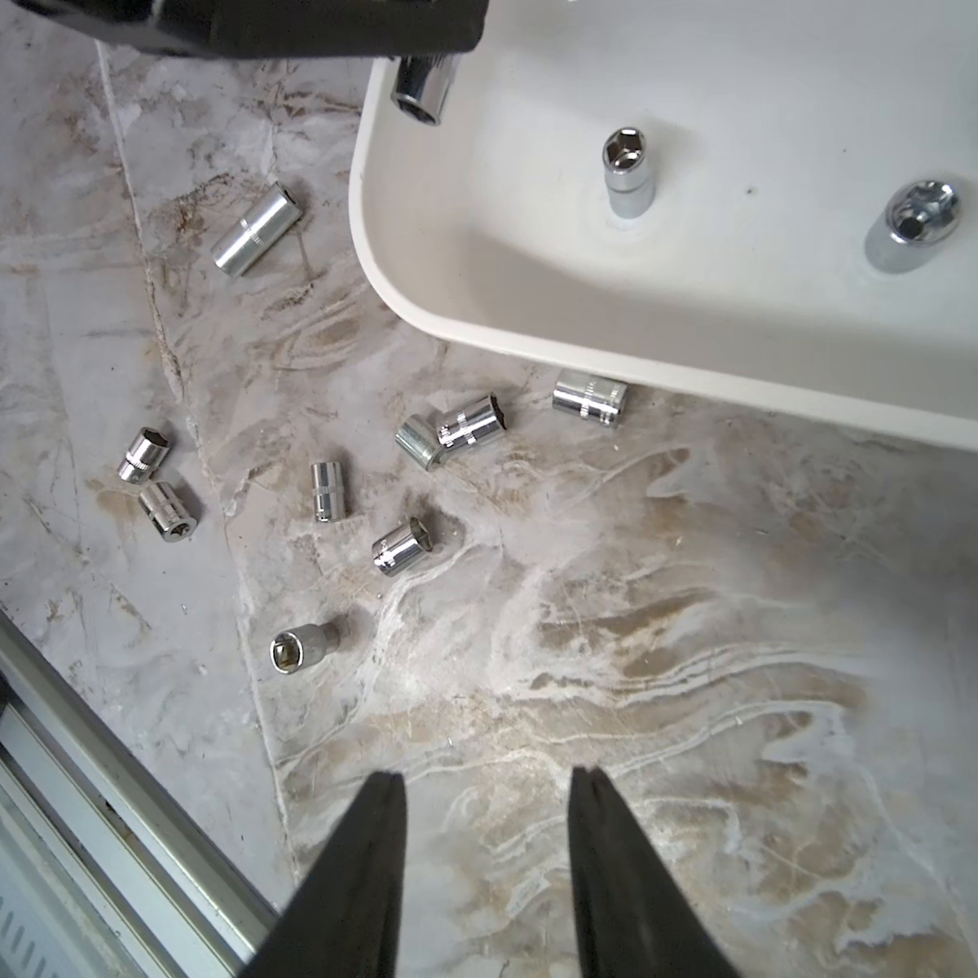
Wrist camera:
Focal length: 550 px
According to the camera on the gripper, do we move up or down to point at the chrome socket at (269, 218)? up
if the hand moves 100mm straight ahead, does it still fall short of the chrome socket at (269, 218) yep
Along the gripper's pointing direction, how far is the fingertip plane from the small socket at (150, 446)? Use mm. 194mm
On which side, left or right, of the fingers is the chrome socket at (269, 218)? left
